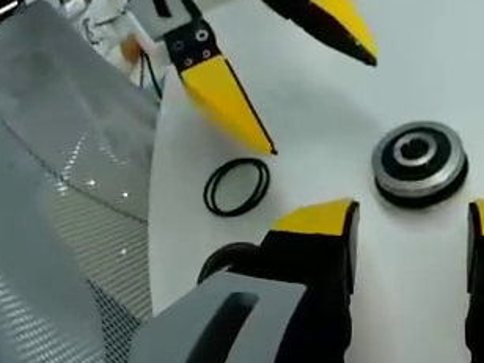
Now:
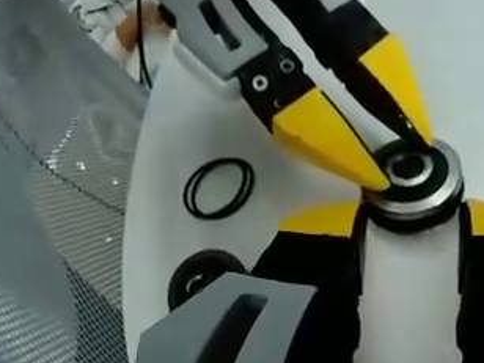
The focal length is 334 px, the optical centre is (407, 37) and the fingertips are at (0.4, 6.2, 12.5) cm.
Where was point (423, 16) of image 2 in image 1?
[417, 9]
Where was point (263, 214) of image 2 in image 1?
[280, 206]
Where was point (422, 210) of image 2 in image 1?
[428, 186]
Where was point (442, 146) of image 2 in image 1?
[444, 128]
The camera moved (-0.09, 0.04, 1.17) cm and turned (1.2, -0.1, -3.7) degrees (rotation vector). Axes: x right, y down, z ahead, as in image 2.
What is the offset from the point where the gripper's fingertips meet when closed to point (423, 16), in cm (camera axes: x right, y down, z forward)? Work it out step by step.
In image 1: (417, 9)
Lens distortion: small
Without the rotation = (417, 9) rotated by (-1.2, 0.1, 3.7) degrees = (419, 17)
Parallax in x = 419 - 423 = -4 px, too small to triangulate
Estimated depth ≈ 29.8 cm
Right of the camera = (x - centre x) × depth / focal length = (423 - 407) × 29.8 / 334 = 1.4 cm
Down from the camera = (y - centre y) × depth / focal length = (16 - 37) × 29.8 / 334 = -1.9 cm
From the fingertips = (right, down, depth) - fingertips = (1.4, -1.9, 29.8) - (0.4, 6.2, 12.5) = (1.0, -8.1, 17.3) cm
Between the fingers? no
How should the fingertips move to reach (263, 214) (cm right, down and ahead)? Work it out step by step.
In image 1: (280, 206)
Lens distortion: too large to triangulate
Estimated depth ≈ 13.3 cm
Right of the camera ≈ -6.9 cm
Down from the camera ≈ 8.5 cm
From the fingertips = (right, down, depth) - fingertips = (-6.9, 8.5, 13.3) - (0.4, 6.2, 12.5) = (-7.3, 2.3, 0.8) cm
Between the fingers? no
